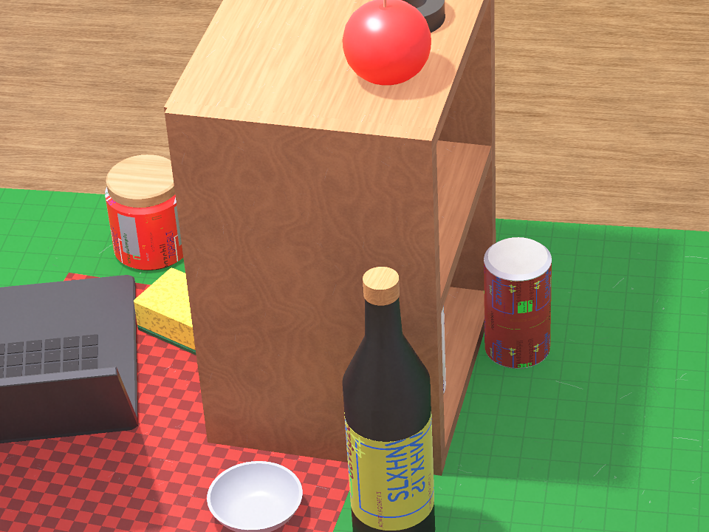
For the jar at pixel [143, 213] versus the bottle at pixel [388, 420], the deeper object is the jar.
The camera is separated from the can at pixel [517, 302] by 6 feet.
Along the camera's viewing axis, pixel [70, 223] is 7 feet out.
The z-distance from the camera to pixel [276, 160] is 6 feet.
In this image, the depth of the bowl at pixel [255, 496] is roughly 6 feet.
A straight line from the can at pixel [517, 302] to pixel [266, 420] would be 1 foot long.
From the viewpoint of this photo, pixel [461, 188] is 6 feet away.
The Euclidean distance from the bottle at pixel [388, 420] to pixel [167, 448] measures 1 foot.
